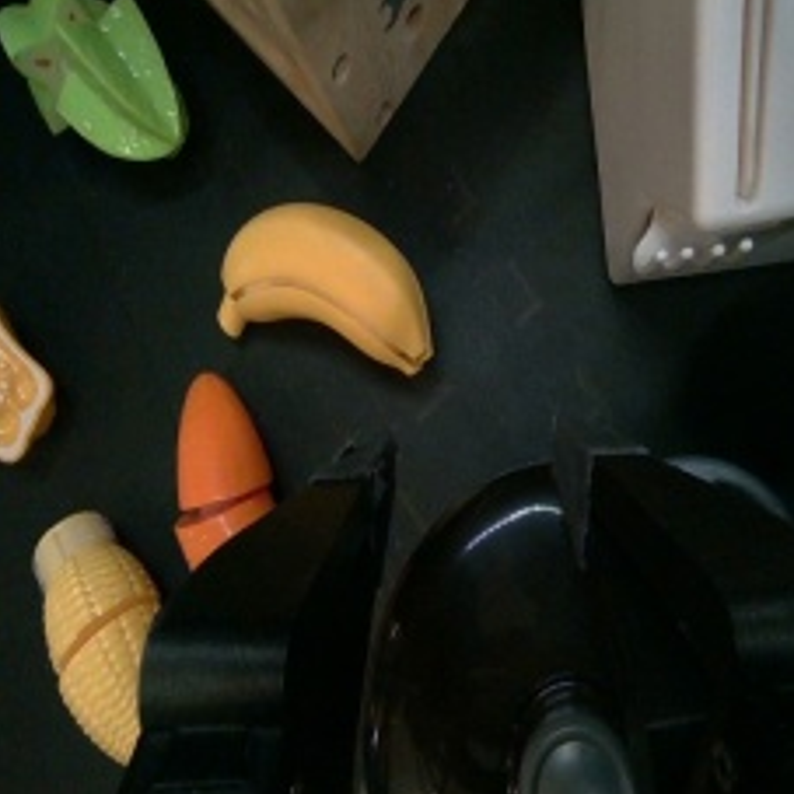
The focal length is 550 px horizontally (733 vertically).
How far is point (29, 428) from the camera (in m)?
0.226
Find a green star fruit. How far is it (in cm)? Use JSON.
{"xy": [89, 68], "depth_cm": 21.9}
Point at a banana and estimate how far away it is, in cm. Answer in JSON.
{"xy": [330, 285], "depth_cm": 19.6}
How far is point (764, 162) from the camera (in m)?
0.105
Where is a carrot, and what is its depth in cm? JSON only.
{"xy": [215, 452], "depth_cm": 19.8}
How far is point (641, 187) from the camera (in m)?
0.149
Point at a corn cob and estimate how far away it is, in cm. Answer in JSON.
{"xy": [96, 627], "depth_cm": 19.2}
